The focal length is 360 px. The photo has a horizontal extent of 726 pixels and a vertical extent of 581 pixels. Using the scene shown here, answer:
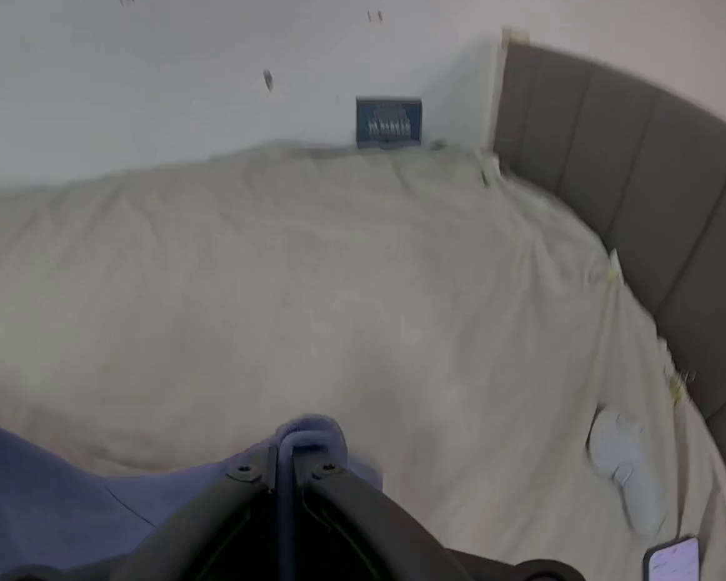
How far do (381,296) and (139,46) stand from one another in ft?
2.844

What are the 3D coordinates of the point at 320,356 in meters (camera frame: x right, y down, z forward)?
(-0.042, 0.068, 0.361)

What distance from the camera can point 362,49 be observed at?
75.7 cm

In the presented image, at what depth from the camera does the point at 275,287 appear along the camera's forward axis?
434 mm

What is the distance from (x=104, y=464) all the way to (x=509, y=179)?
2.607 feet

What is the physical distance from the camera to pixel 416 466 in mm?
284

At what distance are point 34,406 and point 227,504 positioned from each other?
1.300 feet

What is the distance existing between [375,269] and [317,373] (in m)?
0.173

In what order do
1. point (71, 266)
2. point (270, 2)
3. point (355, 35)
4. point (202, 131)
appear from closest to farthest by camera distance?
point (71, 266) → point (270, 2) → point (355, 35) → point (202, 131)

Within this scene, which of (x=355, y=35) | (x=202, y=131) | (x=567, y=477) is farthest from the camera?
(x=202, y=131)

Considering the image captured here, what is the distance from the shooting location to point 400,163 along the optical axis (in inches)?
29.91

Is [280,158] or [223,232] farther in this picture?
[280,158]

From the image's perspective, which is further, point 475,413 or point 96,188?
point 96,188

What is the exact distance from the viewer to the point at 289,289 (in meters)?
0.431

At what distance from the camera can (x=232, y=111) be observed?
80.3 centimetres

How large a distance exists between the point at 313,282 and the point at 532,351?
27.3 cm

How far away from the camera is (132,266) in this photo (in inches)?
17.82

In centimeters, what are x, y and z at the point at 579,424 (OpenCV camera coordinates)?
(22.7, 13.1, 30.9)

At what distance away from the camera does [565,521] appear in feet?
0.806

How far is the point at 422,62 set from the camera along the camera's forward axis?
0.796 meters

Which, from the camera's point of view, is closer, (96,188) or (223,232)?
(223,232)

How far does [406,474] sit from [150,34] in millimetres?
1025

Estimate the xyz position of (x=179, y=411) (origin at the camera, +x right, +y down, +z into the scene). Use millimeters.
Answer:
(-174, 120, 299)
